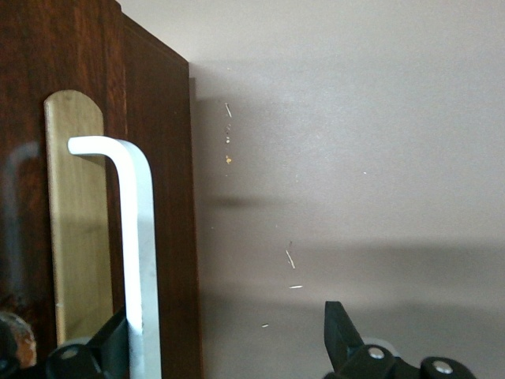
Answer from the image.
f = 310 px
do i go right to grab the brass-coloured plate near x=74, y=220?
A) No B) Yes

A

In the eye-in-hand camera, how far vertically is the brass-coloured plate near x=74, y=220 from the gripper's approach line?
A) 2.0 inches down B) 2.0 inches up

B

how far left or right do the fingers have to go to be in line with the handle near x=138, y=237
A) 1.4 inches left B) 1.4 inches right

A

